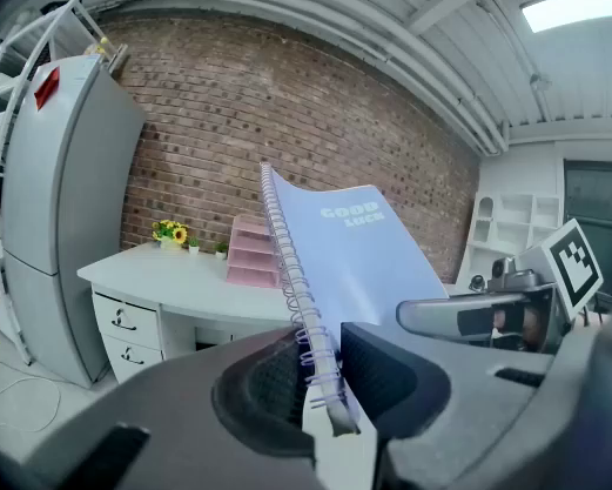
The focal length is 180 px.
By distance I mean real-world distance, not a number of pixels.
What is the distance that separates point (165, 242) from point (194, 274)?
1.121 feet

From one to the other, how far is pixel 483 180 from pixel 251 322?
3037 millimetres

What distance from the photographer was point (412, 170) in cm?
134.5

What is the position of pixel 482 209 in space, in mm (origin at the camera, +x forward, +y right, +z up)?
(1495, 2065, 404)

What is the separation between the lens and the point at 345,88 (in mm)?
1044

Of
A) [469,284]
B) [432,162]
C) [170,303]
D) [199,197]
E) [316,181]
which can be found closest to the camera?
[170,303]

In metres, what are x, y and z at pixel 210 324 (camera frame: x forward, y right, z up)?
(1.044, -0.621, -0.518)

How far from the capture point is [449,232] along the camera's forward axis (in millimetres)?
1647

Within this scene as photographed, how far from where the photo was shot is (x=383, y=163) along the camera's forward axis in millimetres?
1250

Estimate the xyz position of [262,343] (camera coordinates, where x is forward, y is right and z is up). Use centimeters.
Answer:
(7.5, -2.0, -4.5)

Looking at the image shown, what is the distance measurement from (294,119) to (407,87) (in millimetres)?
1236

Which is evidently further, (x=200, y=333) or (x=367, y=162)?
(x=367, y=162)

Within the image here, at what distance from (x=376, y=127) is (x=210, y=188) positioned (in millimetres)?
1282

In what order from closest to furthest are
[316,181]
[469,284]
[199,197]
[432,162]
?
1. [199,197]
2. [316,181]
3. [432,162]
4. [469,284]

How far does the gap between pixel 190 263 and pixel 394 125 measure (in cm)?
176.1

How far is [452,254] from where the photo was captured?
1.74 m

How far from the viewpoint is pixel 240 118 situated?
92.6 cm

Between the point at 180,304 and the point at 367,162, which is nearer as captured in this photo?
the point at 180,304

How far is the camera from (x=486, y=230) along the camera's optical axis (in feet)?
4.72

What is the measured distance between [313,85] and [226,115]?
2.082 ft

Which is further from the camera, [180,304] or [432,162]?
[432,162]

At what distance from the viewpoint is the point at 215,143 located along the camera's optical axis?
925mm

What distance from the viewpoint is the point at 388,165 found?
1.26m
